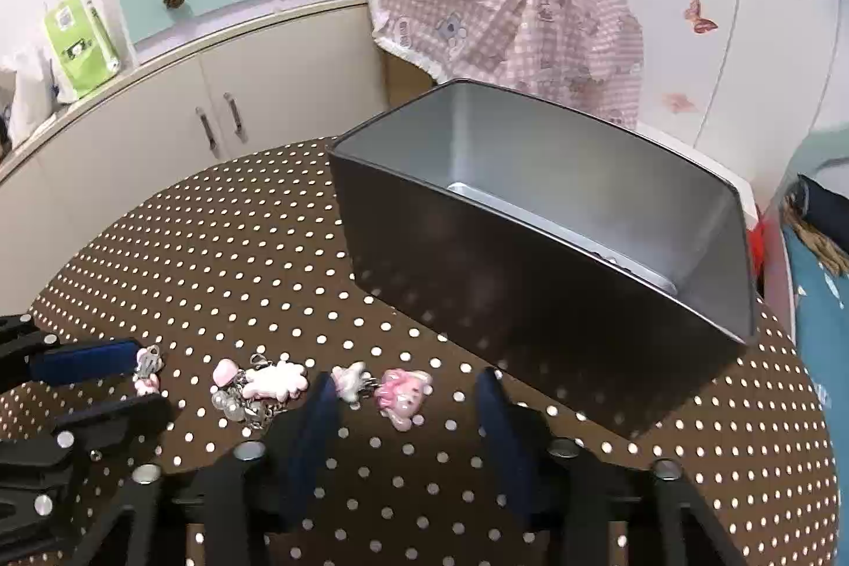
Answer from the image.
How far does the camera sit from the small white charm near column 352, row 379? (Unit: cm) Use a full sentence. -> The camera is separated from the small white charm near column 352, row 379 by 13 cm.
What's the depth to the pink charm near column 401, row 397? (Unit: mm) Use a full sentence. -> The depth of the pink charm near column 401, row 397 is 122 mm.
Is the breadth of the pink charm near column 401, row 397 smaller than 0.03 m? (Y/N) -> Y
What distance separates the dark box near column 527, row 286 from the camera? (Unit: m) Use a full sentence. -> The dark box near column 527, row 286 is at a depth of 0.10 m.
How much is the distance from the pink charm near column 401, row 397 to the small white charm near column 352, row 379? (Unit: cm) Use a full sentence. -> The segment joining the pink charm near column 401, row 397 and the small white charm near column 352, row 379 has a length of 2 cm.
